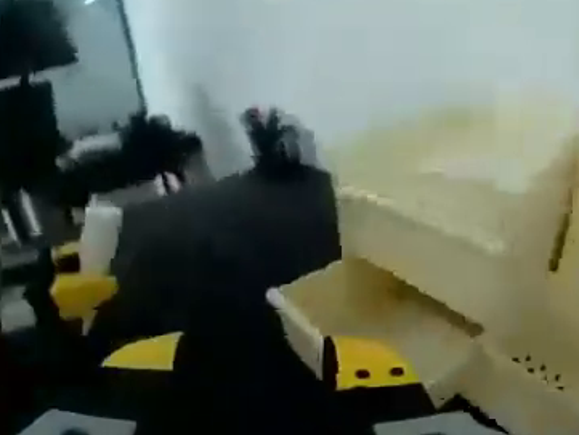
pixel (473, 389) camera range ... 0.17 m
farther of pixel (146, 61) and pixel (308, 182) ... pixel (146, 61)
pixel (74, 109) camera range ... 2.00 m
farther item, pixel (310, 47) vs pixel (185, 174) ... pixel (185, 174)
